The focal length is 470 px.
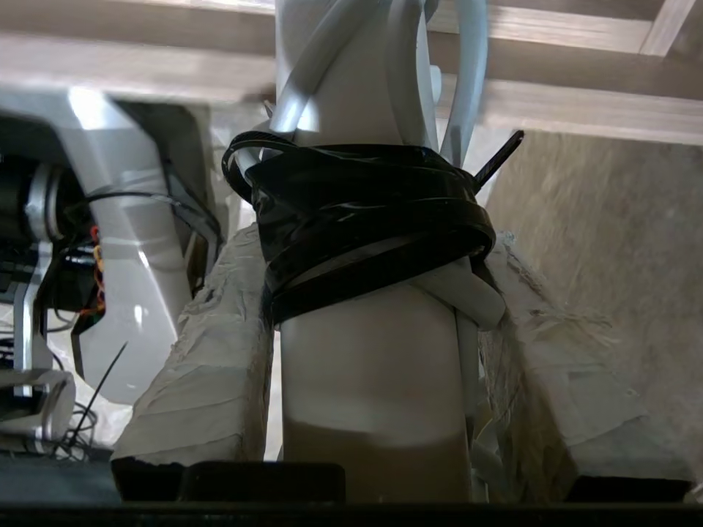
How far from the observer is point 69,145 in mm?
475

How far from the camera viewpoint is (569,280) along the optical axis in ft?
2.006

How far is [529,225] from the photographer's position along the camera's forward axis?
729mm

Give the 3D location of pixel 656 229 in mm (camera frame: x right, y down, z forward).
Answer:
(295, -33, 462)

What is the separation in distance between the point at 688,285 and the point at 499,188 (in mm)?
451

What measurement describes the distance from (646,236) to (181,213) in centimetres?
52.0

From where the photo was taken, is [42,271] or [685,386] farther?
[42,271]

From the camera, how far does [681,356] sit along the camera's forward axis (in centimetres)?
42.6

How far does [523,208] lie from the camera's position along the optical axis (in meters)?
0.758

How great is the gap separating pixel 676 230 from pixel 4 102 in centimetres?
65.9

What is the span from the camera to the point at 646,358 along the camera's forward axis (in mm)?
467

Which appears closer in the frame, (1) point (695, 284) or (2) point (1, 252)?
(1) point (695, 284)

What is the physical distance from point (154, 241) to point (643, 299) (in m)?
0.542

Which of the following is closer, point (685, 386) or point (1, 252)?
point (685, 386)

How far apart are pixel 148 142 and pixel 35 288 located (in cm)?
30.1

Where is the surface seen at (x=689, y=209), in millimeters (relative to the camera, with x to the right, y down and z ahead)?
(298, -48, 422)

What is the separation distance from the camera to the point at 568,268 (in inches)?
24.27

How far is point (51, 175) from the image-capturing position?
1.821ft

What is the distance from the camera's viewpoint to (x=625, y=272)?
50.5 cm

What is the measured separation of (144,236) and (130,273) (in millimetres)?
56

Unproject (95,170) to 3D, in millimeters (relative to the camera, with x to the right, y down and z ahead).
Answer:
(-277, -101, 490)
